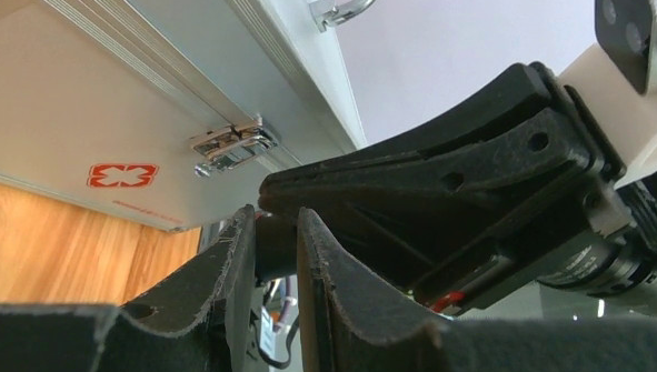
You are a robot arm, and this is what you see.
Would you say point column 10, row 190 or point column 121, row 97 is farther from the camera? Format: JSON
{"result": "point column 10, row 190"}
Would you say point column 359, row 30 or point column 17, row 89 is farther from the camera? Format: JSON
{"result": "point column 359, row 30"}
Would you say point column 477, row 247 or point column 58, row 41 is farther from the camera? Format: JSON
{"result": "point column 477, row 247"}
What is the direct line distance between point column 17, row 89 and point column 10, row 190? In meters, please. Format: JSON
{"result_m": 0.097}
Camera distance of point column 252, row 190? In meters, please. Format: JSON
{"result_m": 0.301}
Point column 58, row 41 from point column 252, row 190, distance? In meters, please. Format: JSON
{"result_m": 0.176}
